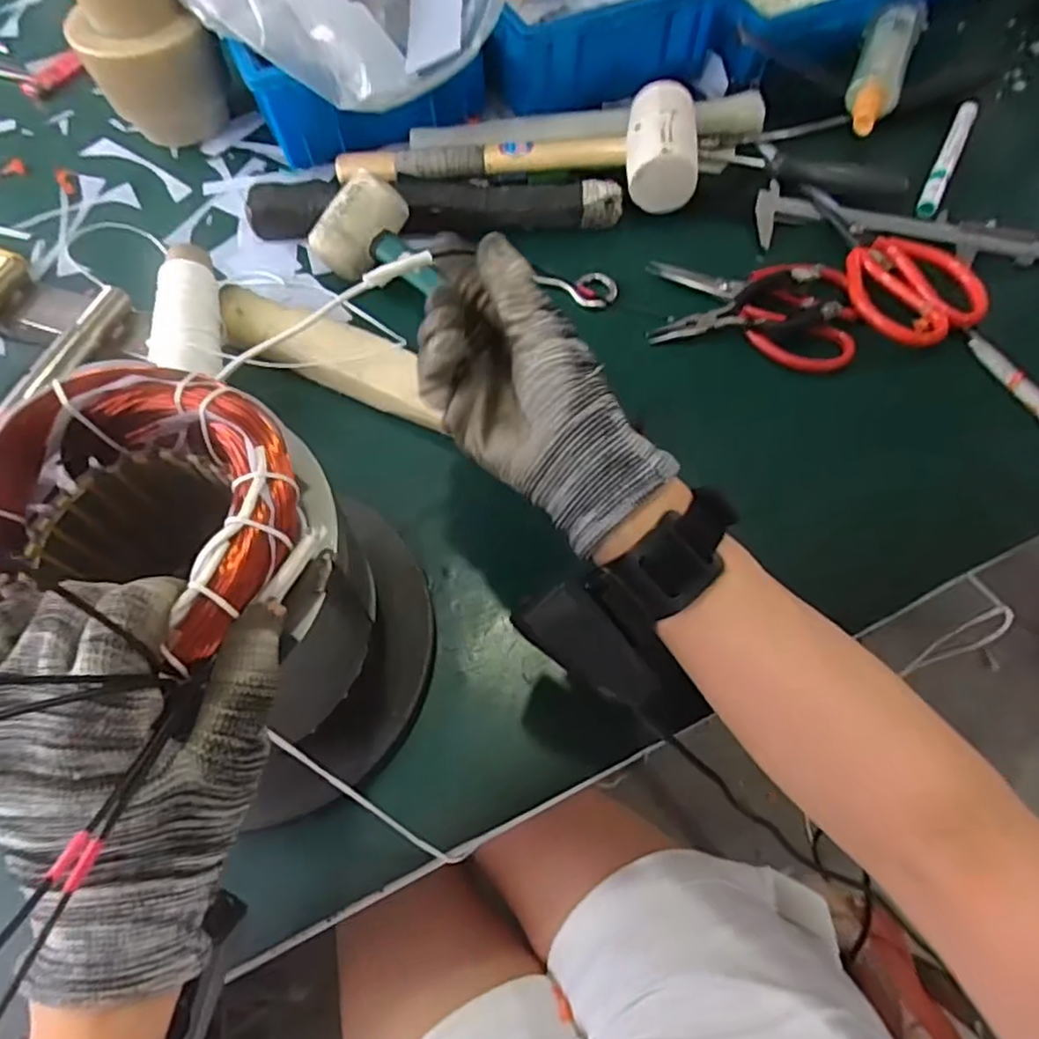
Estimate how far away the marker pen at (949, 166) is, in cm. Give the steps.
Opposite edges: (972, 99), (922, 219)
Actual size across the line of sight ≈ 10.6 cm
Size in pixels = √((972 - 922)² + (219 - 99)²) = 130 px
Focal length ≈ 660 px
Depth = focal length × actual size / size in pixels = 660 × 10.6 / 130 = 53.8 cm
